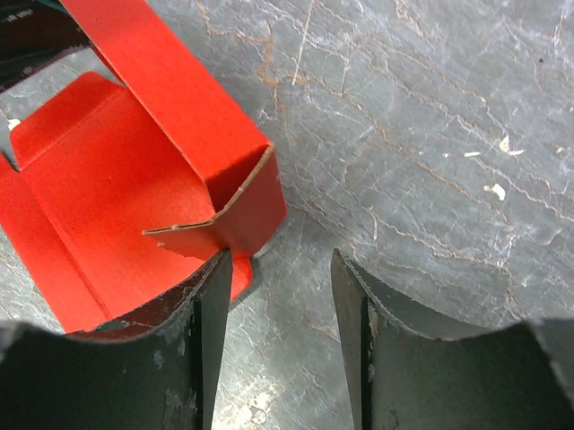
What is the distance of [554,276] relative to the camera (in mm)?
168

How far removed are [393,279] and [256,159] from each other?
4.16 inches

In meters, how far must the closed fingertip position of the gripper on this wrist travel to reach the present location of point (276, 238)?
0.04

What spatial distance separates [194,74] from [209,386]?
0.10 meters

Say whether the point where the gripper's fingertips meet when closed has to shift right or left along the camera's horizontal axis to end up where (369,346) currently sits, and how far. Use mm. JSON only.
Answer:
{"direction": "right", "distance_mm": 23}

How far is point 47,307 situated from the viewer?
19.1 cm

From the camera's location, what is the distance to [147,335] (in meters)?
0.06

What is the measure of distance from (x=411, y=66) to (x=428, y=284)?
0.12 m

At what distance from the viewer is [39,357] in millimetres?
38

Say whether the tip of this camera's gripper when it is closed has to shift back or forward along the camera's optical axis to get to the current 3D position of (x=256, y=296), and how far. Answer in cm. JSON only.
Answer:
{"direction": "forward", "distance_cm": 3.2}

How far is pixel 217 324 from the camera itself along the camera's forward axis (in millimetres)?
116

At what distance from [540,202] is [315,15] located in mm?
157

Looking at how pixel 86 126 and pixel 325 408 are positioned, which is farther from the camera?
pixel 86 126

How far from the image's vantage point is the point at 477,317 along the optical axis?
0.17 metres

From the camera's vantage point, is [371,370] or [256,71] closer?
[371,370]

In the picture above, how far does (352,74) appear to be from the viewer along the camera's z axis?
7.61 inches

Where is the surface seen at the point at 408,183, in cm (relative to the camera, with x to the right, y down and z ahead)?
(6.4, -1.7, 18.2)

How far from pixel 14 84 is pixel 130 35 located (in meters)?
0.07

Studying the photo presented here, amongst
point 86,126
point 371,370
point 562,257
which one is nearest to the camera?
point 371,370

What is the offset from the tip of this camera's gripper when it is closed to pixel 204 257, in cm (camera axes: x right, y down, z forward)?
(-3.7, 0.2, 1.9)

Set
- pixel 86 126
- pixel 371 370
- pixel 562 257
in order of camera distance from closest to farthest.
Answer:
1. pixel 371 370
2. pixel 562 257
3. pixel 86 126

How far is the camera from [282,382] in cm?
17.3

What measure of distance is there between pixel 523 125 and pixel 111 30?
0.633 ft

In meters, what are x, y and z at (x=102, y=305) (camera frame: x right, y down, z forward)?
(-0.096, 0.047, 0.182)

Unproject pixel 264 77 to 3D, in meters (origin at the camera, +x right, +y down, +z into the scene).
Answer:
(-0.012, -0.078, 0.198)

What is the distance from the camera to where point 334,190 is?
0.607 feet
